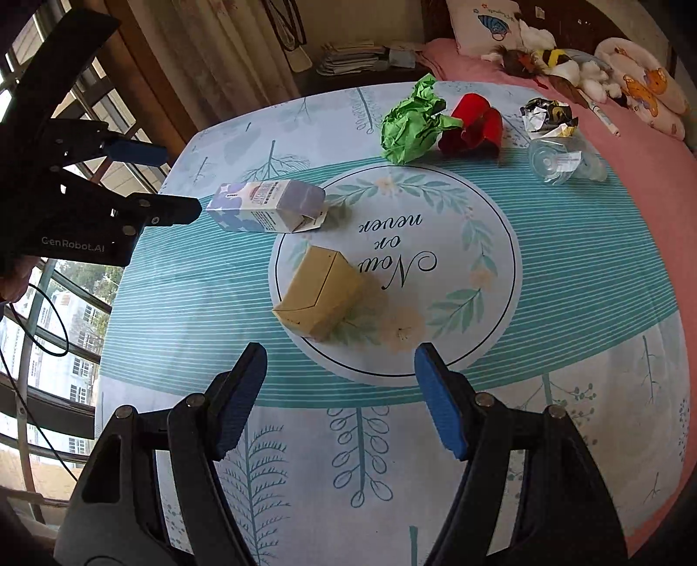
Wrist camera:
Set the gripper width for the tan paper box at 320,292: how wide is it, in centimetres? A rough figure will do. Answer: 4 cm
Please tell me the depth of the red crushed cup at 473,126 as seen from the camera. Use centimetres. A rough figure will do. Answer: 20 cm
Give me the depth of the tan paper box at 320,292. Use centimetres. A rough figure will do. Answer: 17 cm
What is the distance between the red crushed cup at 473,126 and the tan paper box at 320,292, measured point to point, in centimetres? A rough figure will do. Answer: 21 cm
